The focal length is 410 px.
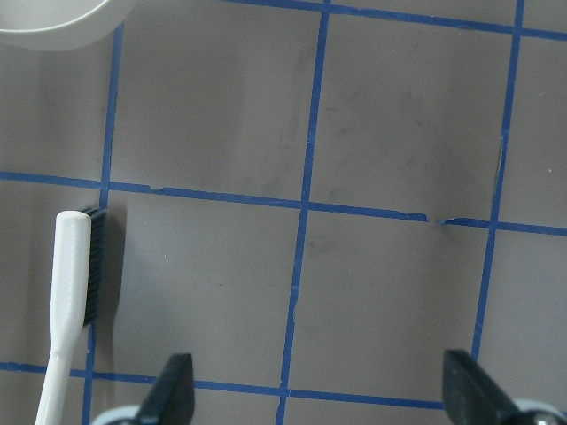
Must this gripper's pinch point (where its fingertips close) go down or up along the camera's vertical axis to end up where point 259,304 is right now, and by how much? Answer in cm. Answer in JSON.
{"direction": "down", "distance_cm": 5.8}

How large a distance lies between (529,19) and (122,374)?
26.29 inches

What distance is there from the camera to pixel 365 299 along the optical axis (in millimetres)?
514

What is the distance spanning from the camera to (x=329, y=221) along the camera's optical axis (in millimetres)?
507

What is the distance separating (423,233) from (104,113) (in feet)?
1.369

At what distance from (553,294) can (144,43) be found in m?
0.595

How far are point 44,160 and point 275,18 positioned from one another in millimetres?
328

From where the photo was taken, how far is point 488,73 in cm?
50.1

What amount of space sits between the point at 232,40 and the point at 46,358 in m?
0.455

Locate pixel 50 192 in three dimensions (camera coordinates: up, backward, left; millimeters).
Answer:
(21, -496, 289)

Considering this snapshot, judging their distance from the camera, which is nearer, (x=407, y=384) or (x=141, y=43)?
(x=141, y=43)

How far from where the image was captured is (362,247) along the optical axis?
51.0 centimetres

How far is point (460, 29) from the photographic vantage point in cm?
49.7

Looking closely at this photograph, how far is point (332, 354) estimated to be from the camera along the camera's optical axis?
517mm

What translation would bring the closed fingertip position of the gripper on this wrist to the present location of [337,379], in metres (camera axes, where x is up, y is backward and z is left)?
(-0.156, -0.360, -0.050)

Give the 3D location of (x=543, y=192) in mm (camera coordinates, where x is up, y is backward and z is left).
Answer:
(21, -511, -319)

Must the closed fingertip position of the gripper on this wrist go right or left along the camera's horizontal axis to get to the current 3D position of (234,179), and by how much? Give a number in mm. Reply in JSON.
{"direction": "left", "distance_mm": 78}

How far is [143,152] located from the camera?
19.54 inches

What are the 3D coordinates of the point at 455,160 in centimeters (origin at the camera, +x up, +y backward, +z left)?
(6.1, -50.6, -20.6)

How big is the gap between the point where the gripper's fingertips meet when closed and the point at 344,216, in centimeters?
35.6

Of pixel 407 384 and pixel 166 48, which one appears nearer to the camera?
pixel 166 48

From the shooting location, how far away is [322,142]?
0.501 meters

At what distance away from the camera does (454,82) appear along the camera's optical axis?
500 millimetres

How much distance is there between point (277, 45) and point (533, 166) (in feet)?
1.147
